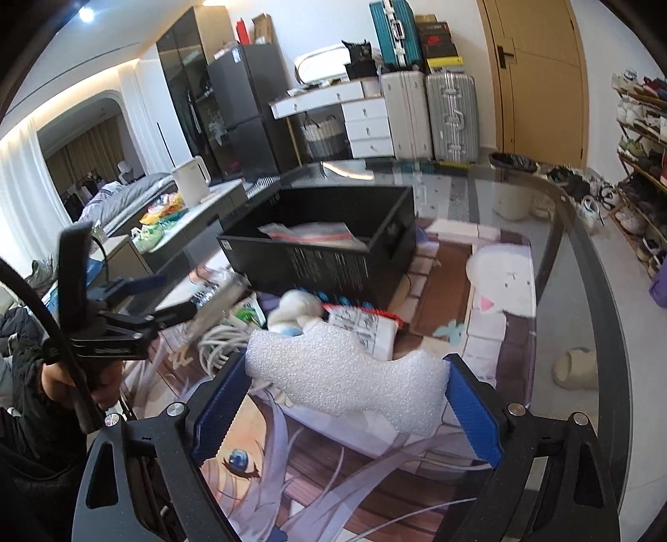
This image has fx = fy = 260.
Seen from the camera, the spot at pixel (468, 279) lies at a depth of 0.233m.
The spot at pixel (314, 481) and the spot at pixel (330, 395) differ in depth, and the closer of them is the spot at pixel (330, 395).
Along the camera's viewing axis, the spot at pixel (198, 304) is 0.239m out.
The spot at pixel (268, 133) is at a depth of 1.926m.
